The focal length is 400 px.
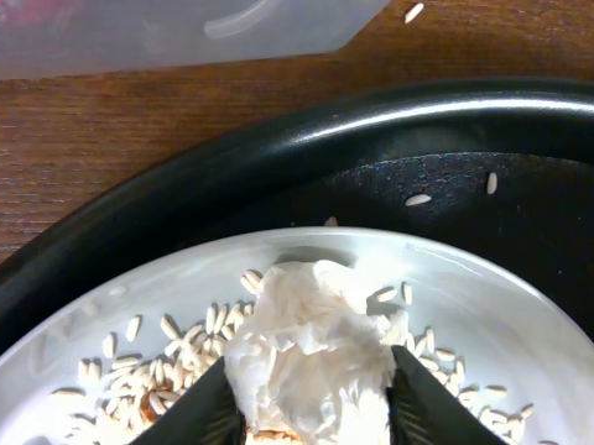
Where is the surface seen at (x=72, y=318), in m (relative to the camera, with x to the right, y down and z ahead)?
(-0.049, 0.021, 0.090)

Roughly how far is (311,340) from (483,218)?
6.4cm

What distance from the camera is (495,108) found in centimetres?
9.5

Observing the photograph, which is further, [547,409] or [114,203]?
[547,409]

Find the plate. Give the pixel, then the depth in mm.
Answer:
(505, 328), 106 mm

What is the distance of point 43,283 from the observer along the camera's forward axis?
88mm

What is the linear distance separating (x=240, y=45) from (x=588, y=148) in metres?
0.100

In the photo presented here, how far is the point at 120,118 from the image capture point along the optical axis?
0.105 meters

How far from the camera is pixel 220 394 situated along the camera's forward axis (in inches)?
2.79

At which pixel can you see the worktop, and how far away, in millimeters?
(109, 136), 106 millimeters

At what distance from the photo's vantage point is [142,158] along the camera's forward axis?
0.107m

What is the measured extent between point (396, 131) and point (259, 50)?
1.65 inches

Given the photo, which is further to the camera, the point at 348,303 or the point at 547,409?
the point at 547,409

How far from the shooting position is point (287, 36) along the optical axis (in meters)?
0.106

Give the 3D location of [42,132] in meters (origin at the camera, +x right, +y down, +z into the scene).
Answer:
(-0.064, -0.023, 0.104)

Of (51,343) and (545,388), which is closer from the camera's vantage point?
(51,343)

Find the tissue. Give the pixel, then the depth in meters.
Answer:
(300,308), 0.088 meters

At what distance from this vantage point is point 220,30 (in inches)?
4.11

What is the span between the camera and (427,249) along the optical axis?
92 mm

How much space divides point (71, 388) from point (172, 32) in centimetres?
9.2
